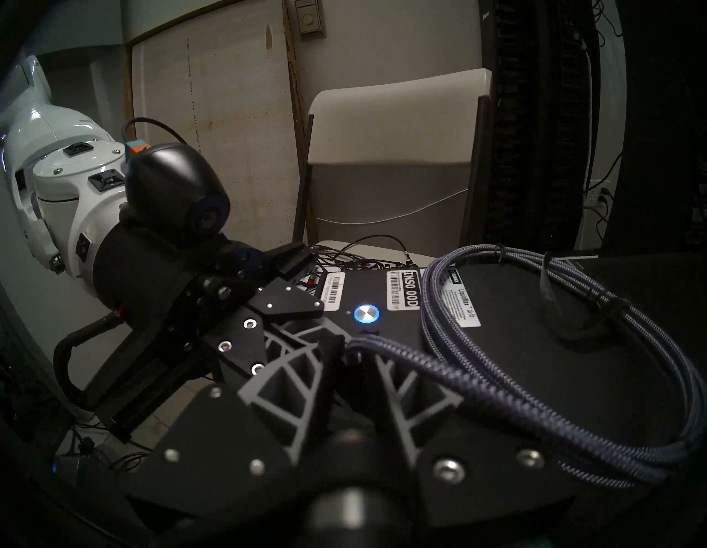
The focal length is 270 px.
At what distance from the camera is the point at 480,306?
0.179 m

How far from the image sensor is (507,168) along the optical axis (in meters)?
0.819

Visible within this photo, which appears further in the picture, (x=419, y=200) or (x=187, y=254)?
(x=419, y=200)

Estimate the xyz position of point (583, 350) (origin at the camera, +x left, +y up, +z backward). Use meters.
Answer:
(-0.136, -0.048, -0.135)

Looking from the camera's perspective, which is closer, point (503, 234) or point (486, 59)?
point (486, 59)

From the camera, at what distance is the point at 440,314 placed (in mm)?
145

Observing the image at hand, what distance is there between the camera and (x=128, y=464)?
61.2 cm

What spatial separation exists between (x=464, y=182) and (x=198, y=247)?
104.3 cm

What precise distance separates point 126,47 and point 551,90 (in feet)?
4.722

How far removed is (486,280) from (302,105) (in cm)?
85.1

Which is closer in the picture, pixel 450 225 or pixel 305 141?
pixel 305 141

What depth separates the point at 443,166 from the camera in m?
0.600

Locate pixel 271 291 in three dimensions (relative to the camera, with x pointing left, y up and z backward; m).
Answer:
(0.040, -0.012, -0.136)

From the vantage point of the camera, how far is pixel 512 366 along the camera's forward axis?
0.445 feet

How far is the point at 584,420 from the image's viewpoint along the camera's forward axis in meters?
0.102

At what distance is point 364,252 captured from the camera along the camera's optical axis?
2.495ft

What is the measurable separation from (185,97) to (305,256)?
0.970 metres

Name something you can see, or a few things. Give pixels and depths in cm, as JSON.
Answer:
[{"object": "black workstation", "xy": [573, 383], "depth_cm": 11.9}]
